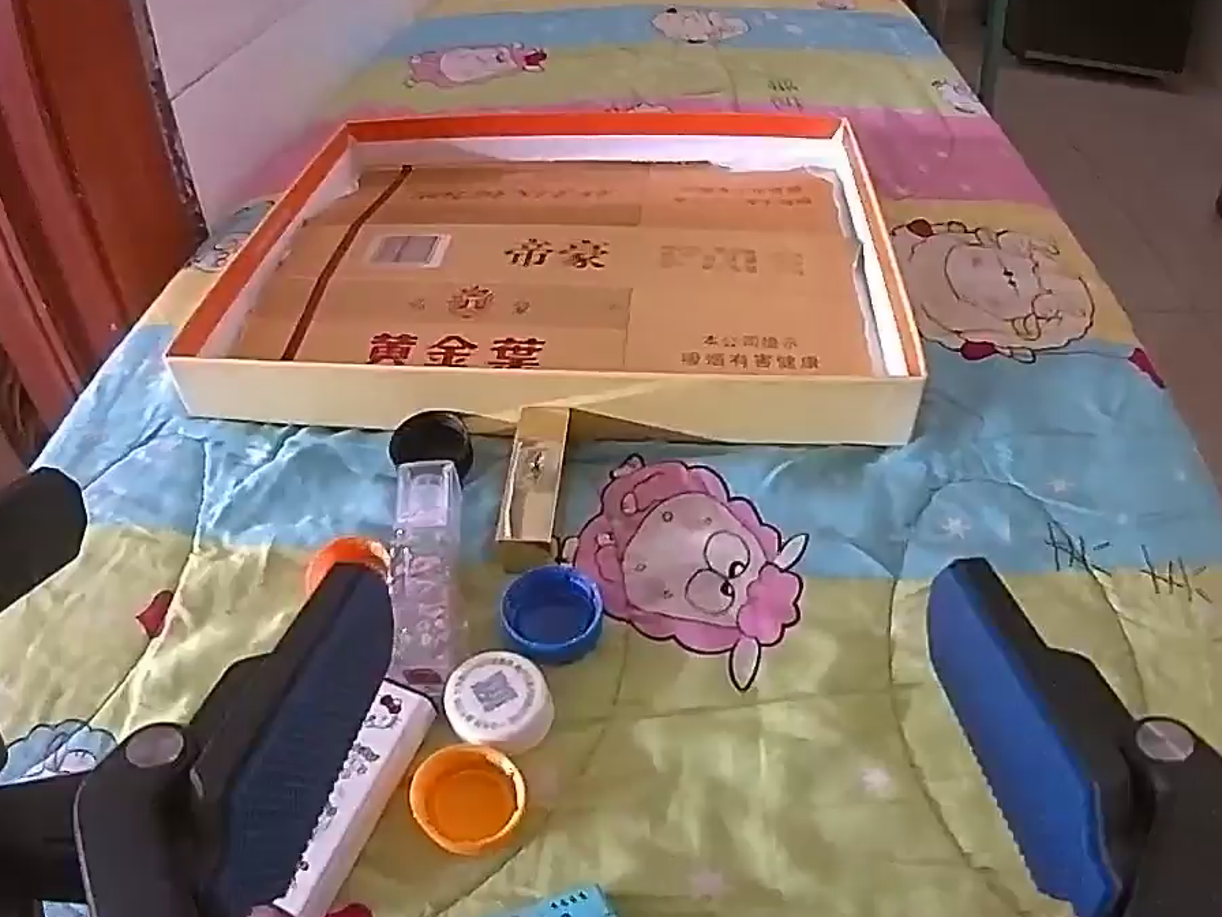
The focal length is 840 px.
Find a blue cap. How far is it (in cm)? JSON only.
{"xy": [550, 609], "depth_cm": 25.1}
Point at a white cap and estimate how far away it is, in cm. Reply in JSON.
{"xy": [497, 702], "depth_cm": 21.4}
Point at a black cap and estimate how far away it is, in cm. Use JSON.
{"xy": [437, 437], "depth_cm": 29.8}
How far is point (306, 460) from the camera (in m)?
0.30
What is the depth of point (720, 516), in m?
0.28
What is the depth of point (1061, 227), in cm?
43.9
